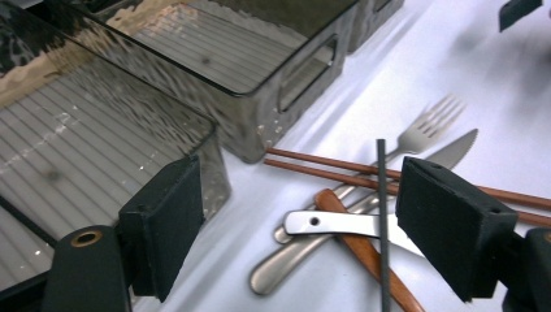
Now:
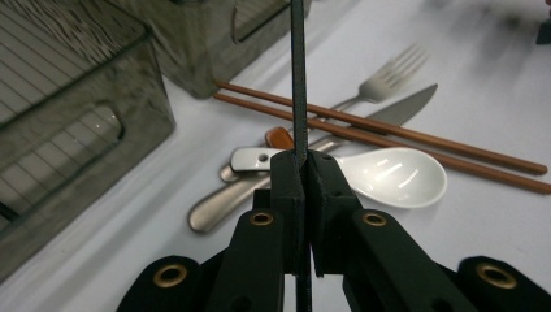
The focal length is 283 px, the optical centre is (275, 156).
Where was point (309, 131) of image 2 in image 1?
[354, 189]
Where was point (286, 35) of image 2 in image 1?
[324, 93]
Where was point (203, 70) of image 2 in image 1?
[254, 141]
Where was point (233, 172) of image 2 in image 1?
[286, 234]
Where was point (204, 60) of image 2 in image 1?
[255, 133]
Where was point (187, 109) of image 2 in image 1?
[240, 174]
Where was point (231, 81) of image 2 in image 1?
[277, 144]
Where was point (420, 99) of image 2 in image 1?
[461, 146]
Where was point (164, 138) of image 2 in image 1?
[222, 203]
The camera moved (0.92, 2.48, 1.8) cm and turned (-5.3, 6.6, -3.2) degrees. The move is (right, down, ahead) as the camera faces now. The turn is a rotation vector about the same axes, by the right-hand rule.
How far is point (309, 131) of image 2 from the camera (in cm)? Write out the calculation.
Match in image 1: (354, 189)
Lens distortion: small
Without the rotation = (354, 189) rotated by (5.3, -6.6, 3.2) degrees = (318, 165)
Parallax in y = 165 - 131 = 34 px
Pixels from centre = 165 - 156 = 9 px
Depth = (focal length * move down - pixels from centre * move ahead) / parallax = (283 * 2.48 - 9 * 1.8) / 34 = (701.84 - 16.2) / 34 = 685.64 / 34 = 20.2 cm
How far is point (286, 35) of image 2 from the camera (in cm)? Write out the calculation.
Match in image 1: (324, 93)
Lens distortion: small
Without the rotation = (324, 93) rotated by (5.3, -6.6, 3.2) degrees = (296, 68)
Parallax in y = 68 - 35 = 33 px
Pixels from centre = 68 - 156 = -88 px
Depth = (focal length * move down - pixels from centre * move ahead) / parallax = (283 * 2.48 - (-88) * 1.8) / 33 = (701.84 - (-158.4)) / 33 = 860.24 / 33 = 26.1 cm
